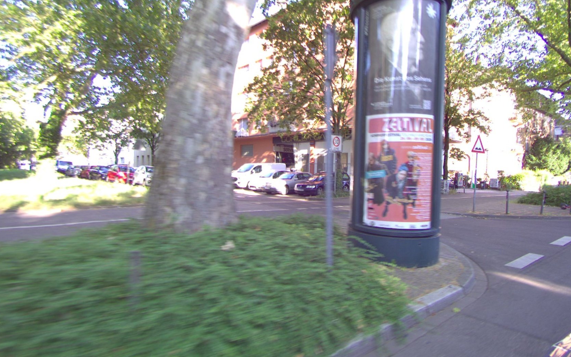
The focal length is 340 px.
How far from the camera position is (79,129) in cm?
3250

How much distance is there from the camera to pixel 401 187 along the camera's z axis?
16.8 ft

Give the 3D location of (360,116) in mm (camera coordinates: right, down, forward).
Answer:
(1235, -973, 5509)

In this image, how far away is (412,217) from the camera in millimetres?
5151

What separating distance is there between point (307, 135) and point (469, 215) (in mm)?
13885

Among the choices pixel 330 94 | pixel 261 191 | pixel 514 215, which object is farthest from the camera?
pixel 261 191

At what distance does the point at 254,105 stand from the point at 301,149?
13.9 meters

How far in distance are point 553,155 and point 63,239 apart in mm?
56783

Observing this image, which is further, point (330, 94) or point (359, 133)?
point (359, 133)

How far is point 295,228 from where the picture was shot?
6.83m

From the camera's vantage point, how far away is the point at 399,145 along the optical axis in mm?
5142

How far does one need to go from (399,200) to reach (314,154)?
24446 mm

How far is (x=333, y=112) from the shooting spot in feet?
11.7

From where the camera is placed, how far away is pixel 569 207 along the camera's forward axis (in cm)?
1502

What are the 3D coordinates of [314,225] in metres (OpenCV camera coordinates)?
(0.61, 0.95, 7.06)

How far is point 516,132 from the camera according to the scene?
44.9 metres

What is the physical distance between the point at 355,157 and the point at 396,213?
1.09 m

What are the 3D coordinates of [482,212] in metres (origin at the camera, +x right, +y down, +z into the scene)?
(7.63, 1.26, 13.03)

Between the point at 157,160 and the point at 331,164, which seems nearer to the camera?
the point at 331,164

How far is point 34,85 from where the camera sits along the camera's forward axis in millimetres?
17709

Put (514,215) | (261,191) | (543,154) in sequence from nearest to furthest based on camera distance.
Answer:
(514,215) → (261,191) → (543,154)

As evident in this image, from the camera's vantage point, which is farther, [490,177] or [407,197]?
[490,177]

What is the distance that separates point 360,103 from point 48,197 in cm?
1180
